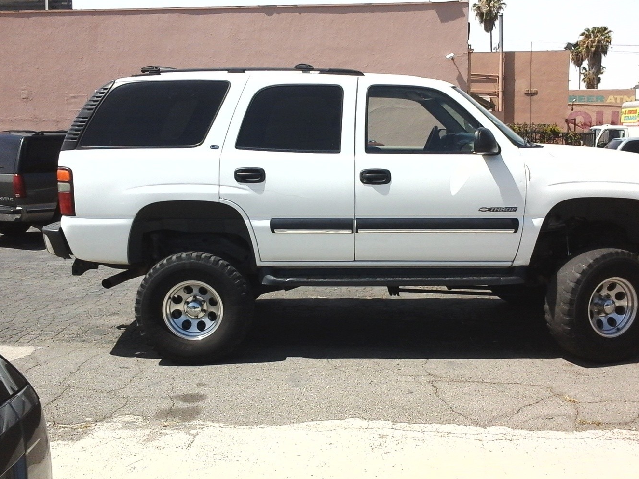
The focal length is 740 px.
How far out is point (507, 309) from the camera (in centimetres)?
716

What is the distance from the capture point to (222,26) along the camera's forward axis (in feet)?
64.7

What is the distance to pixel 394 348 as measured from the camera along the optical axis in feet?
19.5

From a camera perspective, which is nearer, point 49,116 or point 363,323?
point 363,323

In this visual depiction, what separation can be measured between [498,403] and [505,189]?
1572 millimetres

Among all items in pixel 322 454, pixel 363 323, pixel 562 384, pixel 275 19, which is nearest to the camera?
pixel 322 454

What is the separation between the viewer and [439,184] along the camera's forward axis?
5.35 metres

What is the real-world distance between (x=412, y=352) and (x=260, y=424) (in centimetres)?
179

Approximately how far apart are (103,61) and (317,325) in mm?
15893

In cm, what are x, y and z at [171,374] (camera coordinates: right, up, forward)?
(-107, -98, 538)

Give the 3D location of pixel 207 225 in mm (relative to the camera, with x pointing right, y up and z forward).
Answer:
(-845, 104, 5575)

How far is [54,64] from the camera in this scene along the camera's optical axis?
20.5 metres

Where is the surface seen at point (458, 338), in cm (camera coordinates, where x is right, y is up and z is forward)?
(118, -84, 624)

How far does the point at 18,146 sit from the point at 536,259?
9046 millimetres

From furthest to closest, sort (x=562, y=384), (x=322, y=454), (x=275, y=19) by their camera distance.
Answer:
(x=275, y=19) → (x=562, y=384) → (x=322, y=454)

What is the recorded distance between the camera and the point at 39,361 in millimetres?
5671

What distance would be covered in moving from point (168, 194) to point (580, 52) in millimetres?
67241

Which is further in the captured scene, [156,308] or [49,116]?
[49,116]

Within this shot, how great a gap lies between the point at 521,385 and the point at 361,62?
1540 centimetres

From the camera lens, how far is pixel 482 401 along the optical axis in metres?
4.75

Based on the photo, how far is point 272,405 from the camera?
471cm

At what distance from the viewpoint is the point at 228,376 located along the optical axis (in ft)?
17.4
